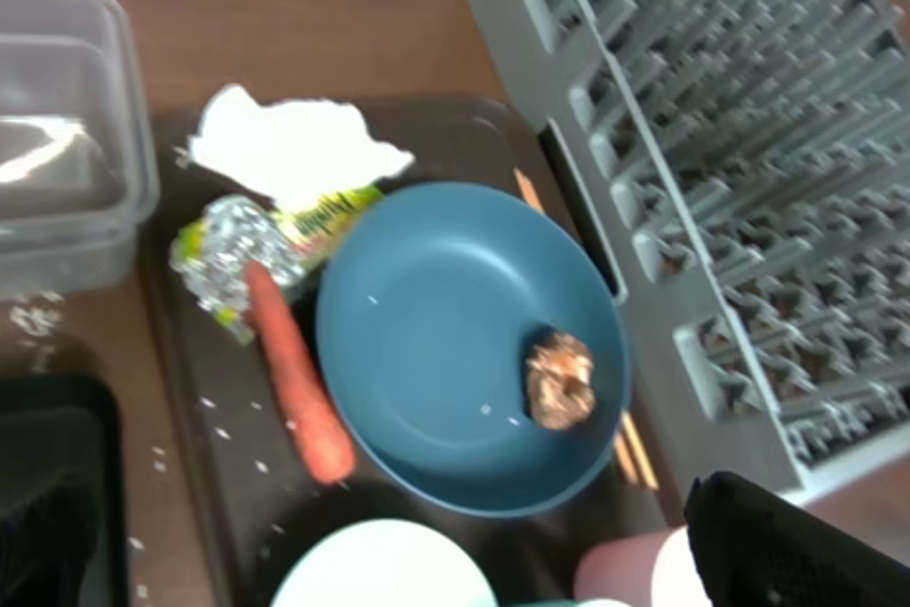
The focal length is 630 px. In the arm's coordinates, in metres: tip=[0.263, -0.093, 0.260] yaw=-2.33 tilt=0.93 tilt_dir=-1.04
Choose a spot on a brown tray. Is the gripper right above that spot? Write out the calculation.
Brown tray: pixel (267, 513)
Where the gripper would land: (214, 547)
Offset right in the picture: about 0.026 m
Offset up in the picture: about 0.018 m
Picture right, in the arm's axes = (cos(yaw), sin(yaw)) = (cos(-2.33), sin(-2.33)) = (-0.688, -0.725)
Picture up, in the arm's axes = (-sin(yaw), cos(yaw)) = (0.725, -0.688)
Move = offset right * picture right + offset up * picture up = 0.026 * (-0.688, -0.725) + 0.018 * (0.725, -0.688) = (-0.005, -0.031) m
New position = tip + move = (0.263, -0.093) + (-0.005, -0.031) = (0.258, -0.124) m
Length of the move = sqrt((-0.005)^2 + (-0.031)^2) = 0.031 m
Lined up (within 0.02 m)? 0.031 >= 0.02, so no
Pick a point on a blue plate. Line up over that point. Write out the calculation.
Blue plate: pixel (460, 273)
Where the gripper would land: (214, 547)
Offset right in the picture: about 0.143 m
Offset up in the picture: about 0.175 m
Picture right, in the arm's axes = (cos(yaw), sin(yaw)) = (cos(-2.33), sin(-2.33)) = (-0.688, -0.725)
Picture up, in the arm's axes = (-sin(yaw), cos(yaw)) = (0.725, -0.688)
Move = offset right * picture right + offset up * picture up = 0.143 * (-0.688, -0.725) + 0.175 * (0.725, -0.688) = (0.028, -0.224) m
New position = tip + move = (0.263, -0.093) + (0.028, -0.224) = (0.291, -0.317) m
Length of the move = sqrt(0.028^2 + (-0.224)^2) = 0.226 m
Already lined up (within 0.02 m)? 0.226 >= 0.02, so no
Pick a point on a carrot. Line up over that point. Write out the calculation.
Carrot: pixel (323, 439)
Where the gripper would land: (214, 547)
Offset right in the picture: about 0.047 m
Offset up in the picture: about 0.053 m
Picture right, in the arm's axes = (cos(yaw), sin(yaw)) = (cos(-2.33), sin(-2.33)) = (-0.688, -0.725)
Picture up, in the arm's axes = (-sin(yaw), cos(yaw)) = (0.725, -0.688)
Move = offset right * picture right + offset up * picture up = 0.047 * (-0.688, -0.725) + 0.053 * (0.725, -0.688) = (0.006, -0.071) m
New position = tip + move = (0.263, -0.093) + (0.006, -0.071) = (0.269, -0.164) m
Length of the move = sqrt(0.006^2 + (-0.071)^2) = 0.071 m
Already lined up (within 0.02 m)? 0.071 >= 0.02, so no
